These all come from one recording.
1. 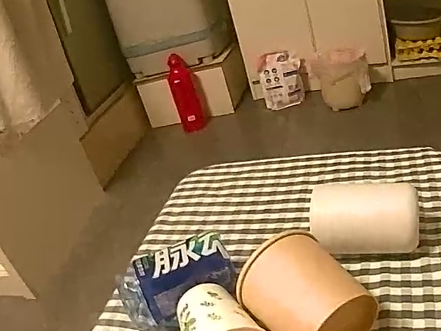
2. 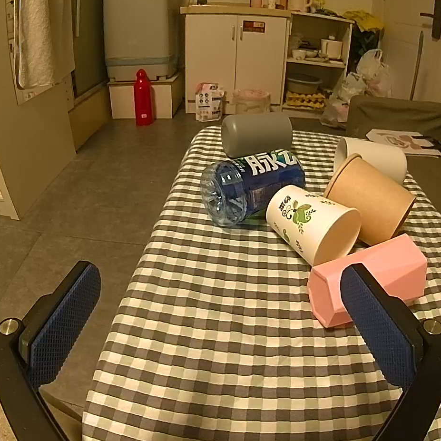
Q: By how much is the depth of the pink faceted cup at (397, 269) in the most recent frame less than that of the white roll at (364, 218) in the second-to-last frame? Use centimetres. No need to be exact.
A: 21 centimeters
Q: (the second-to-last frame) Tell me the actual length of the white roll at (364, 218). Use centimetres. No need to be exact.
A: 10 centimeters
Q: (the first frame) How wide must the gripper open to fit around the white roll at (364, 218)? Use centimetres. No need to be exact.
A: 7 centimeters
